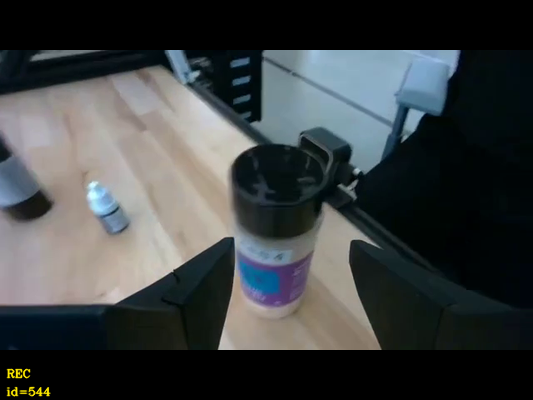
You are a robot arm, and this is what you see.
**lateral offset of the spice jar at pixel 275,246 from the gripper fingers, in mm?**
7 millimeters left

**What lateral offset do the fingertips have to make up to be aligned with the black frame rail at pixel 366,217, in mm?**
80 millimeters right

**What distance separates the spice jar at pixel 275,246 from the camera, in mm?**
124 millimeters

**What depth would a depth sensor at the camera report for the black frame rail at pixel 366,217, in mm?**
248 millimeters

